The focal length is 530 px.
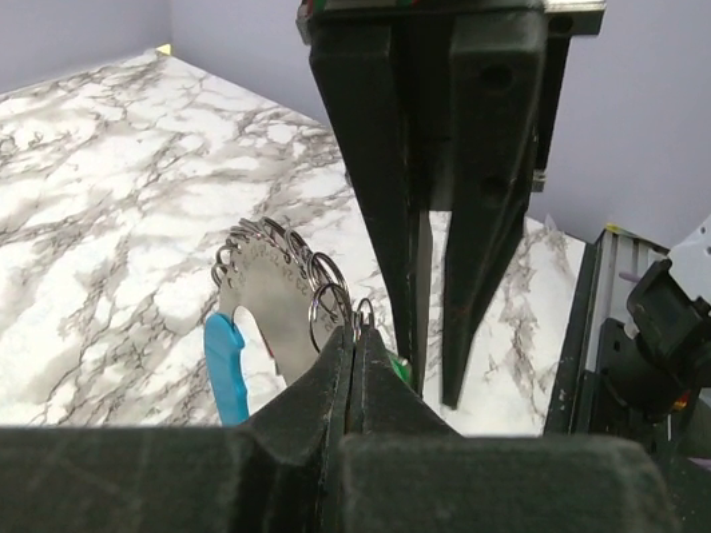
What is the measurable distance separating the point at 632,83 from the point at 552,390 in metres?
0.393

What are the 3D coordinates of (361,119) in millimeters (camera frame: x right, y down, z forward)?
(2, -40, 142)

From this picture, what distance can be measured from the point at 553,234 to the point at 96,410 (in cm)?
56.4

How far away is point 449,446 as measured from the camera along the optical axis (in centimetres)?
3.3

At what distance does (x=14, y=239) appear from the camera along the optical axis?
0.478 m

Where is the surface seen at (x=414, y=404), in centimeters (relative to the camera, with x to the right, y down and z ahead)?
(1.0, 2.4, 9.0)

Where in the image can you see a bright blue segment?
(226,366)

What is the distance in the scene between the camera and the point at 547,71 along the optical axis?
0.426 feet

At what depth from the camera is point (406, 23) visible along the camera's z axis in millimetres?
129

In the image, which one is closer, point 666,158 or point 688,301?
point 688,301

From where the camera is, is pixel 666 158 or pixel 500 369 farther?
pixel 666 158

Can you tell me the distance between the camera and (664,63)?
1.934 feet

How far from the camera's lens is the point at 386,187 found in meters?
0.155

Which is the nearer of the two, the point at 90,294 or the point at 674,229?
the point at 90,294

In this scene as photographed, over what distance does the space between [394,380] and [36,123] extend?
664 millimetres

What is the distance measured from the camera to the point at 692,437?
0.472 m

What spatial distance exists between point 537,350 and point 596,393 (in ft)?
0.220

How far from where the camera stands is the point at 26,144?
584 millimetres
